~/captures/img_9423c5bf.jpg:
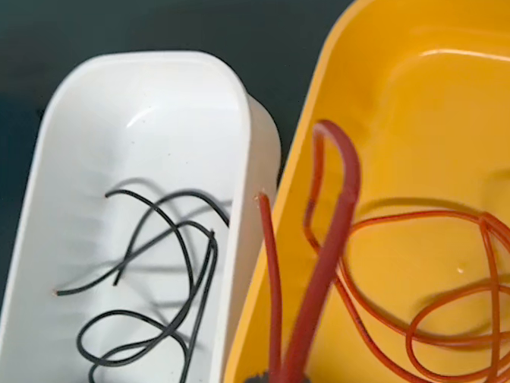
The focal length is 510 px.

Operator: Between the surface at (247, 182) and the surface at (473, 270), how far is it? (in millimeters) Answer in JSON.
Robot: {"estimate_mm": 123}
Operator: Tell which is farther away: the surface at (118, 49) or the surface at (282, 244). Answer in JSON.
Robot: {"estimate": "surface at (118, 49)"}
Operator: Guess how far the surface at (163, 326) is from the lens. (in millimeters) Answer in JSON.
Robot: {"estimate_mm": 352}
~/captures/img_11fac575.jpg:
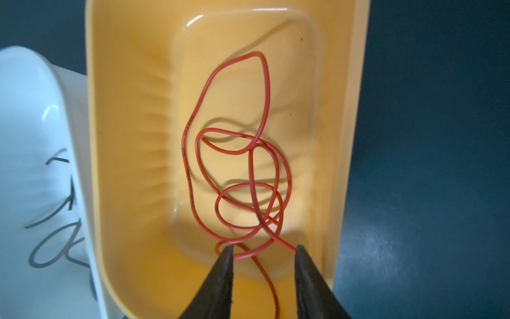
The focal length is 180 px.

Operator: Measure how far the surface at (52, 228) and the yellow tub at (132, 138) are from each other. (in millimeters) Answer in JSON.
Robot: {"estimate_mm": 200}
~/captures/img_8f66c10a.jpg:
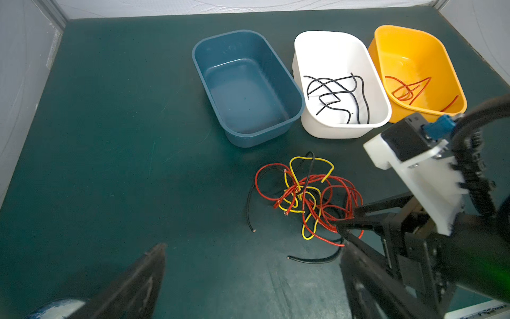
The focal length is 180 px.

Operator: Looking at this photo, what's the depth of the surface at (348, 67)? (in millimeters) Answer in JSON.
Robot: {"estimate_mm": 443}
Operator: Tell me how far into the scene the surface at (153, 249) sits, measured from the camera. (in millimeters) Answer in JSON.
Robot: {"estimate_mm": 88}
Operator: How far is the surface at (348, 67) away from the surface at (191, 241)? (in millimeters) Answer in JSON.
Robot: {"estimate_mm": 499}
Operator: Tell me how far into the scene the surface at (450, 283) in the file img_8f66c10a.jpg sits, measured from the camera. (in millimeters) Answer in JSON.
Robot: {"estimate_mm": 142}
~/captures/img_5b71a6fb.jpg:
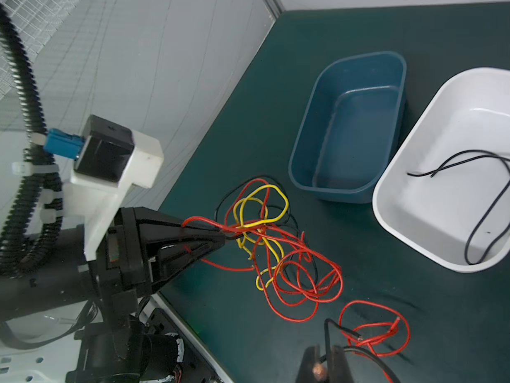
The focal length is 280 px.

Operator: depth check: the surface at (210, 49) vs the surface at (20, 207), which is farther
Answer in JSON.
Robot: {"estimate": "surface at (210, 49)"}
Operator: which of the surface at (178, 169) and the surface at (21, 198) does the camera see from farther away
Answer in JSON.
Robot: {"estimate": "surface at (178, 169)"}
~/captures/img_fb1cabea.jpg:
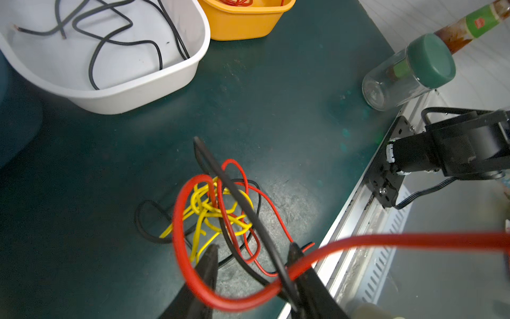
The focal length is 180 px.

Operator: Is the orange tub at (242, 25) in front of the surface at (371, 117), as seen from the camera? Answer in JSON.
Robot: {"estimate": true}
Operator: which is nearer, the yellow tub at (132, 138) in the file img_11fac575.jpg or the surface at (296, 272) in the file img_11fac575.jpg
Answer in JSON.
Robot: {"estimate": "surface at (296, 272) in the file img_11fac575.jpg"}
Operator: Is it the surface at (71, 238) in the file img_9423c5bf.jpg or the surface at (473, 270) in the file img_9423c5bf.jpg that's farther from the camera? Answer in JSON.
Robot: {"estimate": "surface at (71, 238) in the file img_9423c5bf.jpg"}
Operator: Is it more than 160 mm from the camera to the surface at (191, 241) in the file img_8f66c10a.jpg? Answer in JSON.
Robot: {"estimate": true}
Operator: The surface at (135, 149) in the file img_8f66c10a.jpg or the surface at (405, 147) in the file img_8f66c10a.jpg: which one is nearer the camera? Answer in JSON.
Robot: {"estimate": "surface at (405, 147) in the file img_8f66c10a.jpg"}
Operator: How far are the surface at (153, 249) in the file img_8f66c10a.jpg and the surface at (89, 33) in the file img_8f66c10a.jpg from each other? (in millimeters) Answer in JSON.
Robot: {"estimate_mm": 627}
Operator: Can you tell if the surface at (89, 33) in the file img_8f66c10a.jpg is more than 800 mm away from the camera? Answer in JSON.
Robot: {"estimate": false}
